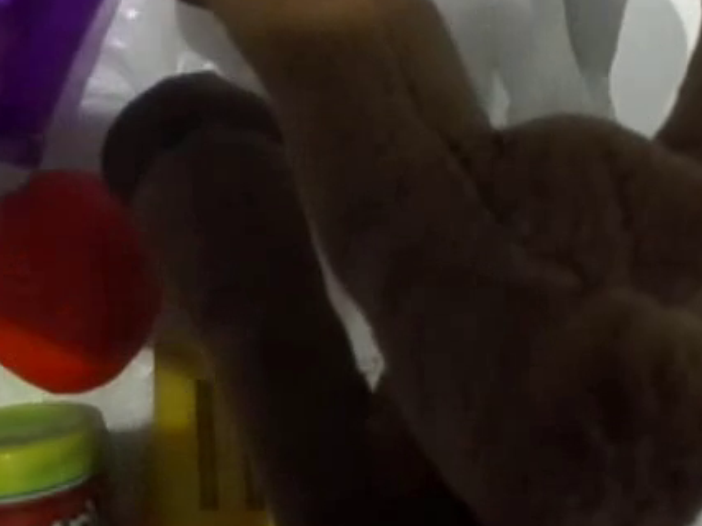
real distance the toy at pixel <426, 189> to the spot at pixel <538, 152>: 13 millimeters
the spot at pixel <388, 480> depth value: 150 millimeters
the spot at pixel <388, 480> ↔ the spot at pixel <436, 132> distance: 44 millimeters
the spot at pixel <392, 464> distance from lens: 150 millimeters
the spot at pixel <370, 492> compared to the spot at pixel <475, 278>, nearer: the spot at pixel <475, 278>
estimated depth of the spot at pixel <538, 152>: 133 millimeters
